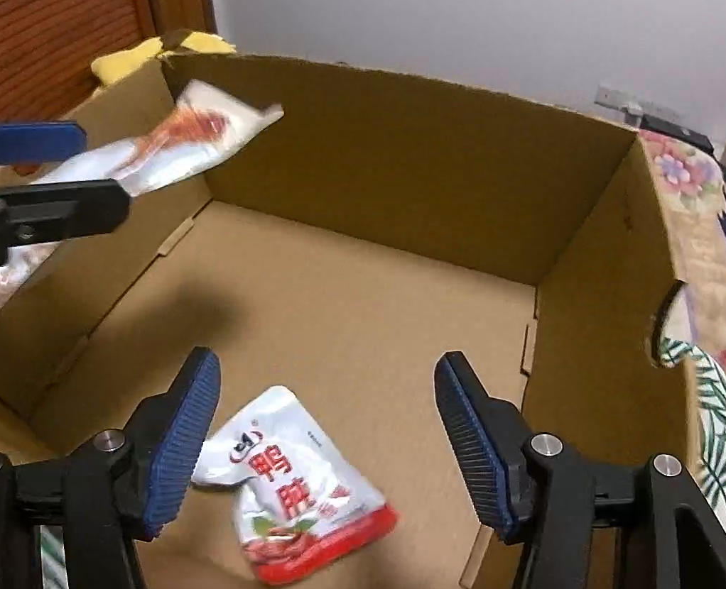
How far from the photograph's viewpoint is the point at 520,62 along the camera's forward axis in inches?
60.97

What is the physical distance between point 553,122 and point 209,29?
2.12 meters

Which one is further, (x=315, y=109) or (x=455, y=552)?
(x=315, y=109)

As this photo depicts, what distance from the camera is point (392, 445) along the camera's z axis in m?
0.21

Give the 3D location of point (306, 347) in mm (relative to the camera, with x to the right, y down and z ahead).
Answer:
(-32, 31, 251)

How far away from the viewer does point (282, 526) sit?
172 millimetres

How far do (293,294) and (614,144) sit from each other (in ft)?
0.68

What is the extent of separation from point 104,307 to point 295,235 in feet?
0.47

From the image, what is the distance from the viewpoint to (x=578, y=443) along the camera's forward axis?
14.9 cm

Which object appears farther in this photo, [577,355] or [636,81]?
[636,81]

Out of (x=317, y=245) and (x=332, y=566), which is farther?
(x=317, y=245)

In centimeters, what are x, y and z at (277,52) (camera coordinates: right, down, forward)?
(-40.1, -116.3, 184.7)

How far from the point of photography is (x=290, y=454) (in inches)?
7.79

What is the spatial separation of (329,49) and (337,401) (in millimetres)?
1944

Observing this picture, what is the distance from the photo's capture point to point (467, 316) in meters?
0.27

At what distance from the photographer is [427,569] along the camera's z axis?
17.2cm

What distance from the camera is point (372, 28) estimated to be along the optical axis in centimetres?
163.3

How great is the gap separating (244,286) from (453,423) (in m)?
0.20

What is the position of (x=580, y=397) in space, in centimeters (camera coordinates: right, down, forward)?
(9.1, 4.5, 16.4)

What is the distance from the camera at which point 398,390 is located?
23.4 centimetres

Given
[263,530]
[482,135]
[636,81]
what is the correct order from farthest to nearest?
[636,81] > [482,135] > [263,530]

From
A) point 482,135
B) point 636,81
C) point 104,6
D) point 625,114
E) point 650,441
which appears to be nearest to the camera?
point 650,441

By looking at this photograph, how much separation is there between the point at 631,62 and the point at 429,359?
1813mm
